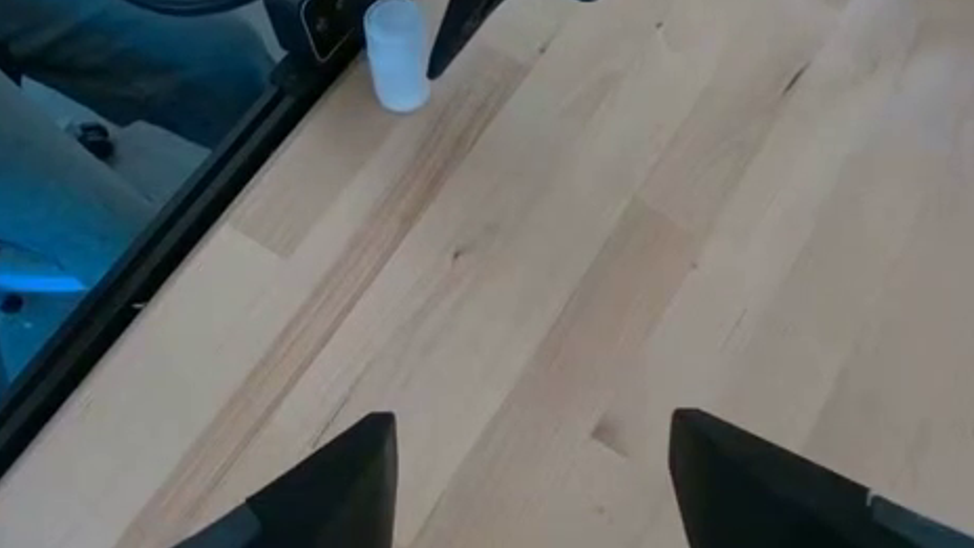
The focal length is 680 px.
Operator: How far away is the white cap at (393, 17) from the hand's fingertips?
1. 0.962 metres 2. 0.175 metres 3. 0.545 metres 4. 0.309 metres
Robot: 4
